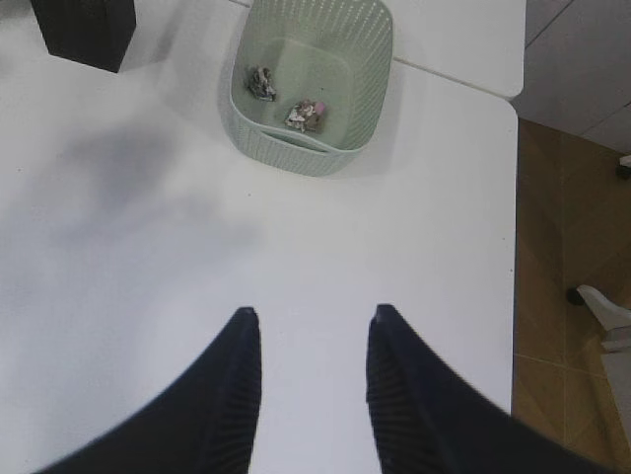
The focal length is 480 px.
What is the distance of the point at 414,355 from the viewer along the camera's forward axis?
9.2 cm

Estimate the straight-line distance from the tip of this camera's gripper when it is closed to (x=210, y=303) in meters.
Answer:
0.36

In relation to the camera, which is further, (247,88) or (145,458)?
(247,88)

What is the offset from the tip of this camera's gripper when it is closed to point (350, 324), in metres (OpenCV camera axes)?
(0.034, 0.083, 0.373)

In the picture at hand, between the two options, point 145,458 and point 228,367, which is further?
point 228,367

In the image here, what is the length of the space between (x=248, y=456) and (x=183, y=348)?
1.201 feet

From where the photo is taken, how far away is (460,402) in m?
0.08

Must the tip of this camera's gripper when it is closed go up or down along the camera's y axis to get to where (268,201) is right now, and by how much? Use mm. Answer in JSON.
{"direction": "up", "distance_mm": 43}

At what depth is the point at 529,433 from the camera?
6.9 centimetres

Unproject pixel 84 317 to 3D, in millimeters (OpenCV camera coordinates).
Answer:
(-208, 88, 435)

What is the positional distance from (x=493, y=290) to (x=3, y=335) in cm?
48.4

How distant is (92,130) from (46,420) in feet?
0.90

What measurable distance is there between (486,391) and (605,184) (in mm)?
1340

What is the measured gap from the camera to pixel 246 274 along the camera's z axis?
0.48 meters

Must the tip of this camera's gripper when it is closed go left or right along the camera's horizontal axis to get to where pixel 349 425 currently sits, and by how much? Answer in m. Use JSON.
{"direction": "right", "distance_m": 0.031}

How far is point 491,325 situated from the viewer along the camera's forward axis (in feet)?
1.75

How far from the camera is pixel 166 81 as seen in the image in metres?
0.54

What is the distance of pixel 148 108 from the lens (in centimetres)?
52.2

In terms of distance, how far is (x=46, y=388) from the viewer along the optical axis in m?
0.41

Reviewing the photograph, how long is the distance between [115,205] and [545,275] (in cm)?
126.7

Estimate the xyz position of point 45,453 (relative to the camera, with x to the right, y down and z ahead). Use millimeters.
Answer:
(-220, 190, 393)

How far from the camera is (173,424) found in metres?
0.07

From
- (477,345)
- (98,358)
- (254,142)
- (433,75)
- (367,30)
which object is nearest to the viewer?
(98,358)

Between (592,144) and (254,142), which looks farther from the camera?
(592,144)

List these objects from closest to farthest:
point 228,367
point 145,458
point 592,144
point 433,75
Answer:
point 145,458 < point 228,367 < point 433,75 < point 592,144

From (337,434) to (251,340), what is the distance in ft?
1.30

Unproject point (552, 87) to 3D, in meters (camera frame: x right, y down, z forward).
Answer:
(0.695, -0.387, 1.445)
